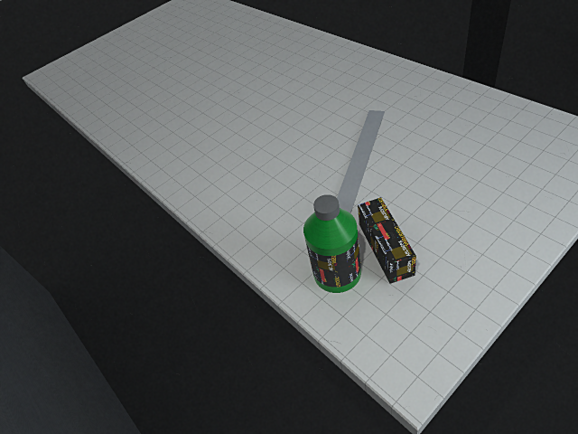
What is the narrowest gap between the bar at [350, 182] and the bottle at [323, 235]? 3 inches.
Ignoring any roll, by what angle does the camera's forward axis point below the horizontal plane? 48°.
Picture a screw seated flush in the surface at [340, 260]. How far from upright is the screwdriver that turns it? 90°.
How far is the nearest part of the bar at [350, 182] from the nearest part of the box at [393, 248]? 1 inch.
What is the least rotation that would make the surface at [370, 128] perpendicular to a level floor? 90°.
